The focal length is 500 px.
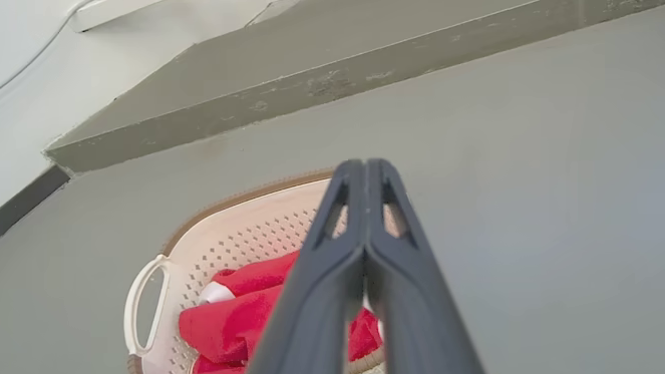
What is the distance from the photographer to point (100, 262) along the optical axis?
84.1 cm

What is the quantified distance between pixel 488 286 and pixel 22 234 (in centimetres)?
89.4

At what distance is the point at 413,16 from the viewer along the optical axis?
83.1 centimetres

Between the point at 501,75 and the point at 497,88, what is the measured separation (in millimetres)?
30

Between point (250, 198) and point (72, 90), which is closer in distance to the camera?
point (250, 198)

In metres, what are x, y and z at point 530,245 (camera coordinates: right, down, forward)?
(0.223, 0.065, 0.562)

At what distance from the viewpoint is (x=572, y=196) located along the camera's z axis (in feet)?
1.90

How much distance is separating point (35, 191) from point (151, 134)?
0.932ft

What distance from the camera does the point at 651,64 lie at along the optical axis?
2.157 feet

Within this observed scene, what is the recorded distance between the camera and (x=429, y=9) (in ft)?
2.73

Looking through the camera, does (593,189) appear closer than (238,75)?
Yes

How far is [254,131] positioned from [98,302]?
373 mm

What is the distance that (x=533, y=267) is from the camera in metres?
0.55

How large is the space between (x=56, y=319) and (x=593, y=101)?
0.85 m

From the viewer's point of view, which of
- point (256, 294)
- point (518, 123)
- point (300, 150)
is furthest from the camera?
point (300, 150)

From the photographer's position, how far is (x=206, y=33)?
3.629 feet

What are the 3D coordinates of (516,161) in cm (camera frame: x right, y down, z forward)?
(24.0, -3.3, 64.1)

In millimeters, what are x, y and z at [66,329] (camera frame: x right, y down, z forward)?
(-397, 212, 772)

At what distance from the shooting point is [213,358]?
512 millimetres

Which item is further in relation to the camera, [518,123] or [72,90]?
[72,90]

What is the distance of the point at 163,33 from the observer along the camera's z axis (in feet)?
3.47

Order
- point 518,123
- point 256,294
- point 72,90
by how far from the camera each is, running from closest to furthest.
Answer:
point 256,294
point 518,123
point 72,90
